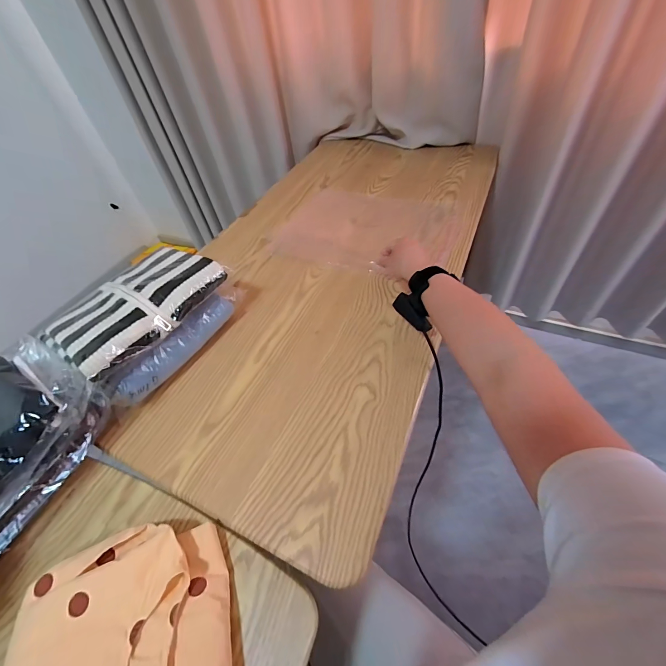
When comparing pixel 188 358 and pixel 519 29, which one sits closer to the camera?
pixel 188 358

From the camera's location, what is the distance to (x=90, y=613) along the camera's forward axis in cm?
30.6

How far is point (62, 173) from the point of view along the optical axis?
5.154 ft

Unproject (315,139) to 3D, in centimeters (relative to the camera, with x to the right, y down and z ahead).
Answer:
(-6.6, -71.0, 115.4)

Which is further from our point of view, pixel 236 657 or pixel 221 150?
pixel 221 150

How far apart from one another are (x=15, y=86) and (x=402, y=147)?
1728 mm

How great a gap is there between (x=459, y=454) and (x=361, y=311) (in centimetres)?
71.7

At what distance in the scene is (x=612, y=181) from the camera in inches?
32.09

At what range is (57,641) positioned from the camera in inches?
11.52

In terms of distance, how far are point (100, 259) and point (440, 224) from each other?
6.283ft

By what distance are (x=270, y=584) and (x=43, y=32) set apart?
8.032 feet

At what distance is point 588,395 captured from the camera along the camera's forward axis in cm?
129.4

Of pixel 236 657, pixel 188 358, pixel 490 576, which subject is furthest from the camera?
pixel 490 576

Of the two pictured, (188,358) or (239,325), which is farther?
(239,325)

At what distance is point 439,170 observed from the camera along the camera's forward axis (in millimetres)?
910

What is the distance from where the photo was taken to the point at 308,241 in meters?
0.746

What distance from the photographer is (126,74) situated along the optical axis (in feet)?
3.750

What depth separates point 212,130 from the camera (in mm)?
1200

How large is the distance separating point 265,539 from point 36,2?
242.3cm

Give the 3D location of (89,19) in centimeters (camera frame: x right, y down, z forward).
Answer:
(-80.7, -104.1, 104.3)

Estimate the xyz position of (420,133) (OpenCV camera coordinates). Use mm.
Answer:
(274, -622, 982)

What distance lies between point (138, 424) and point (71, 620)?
227 mm

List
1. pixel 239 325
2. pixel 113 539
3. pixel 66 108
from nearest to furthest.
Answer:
pixel 113 539 < pixel 239 325 < pixel 66 108
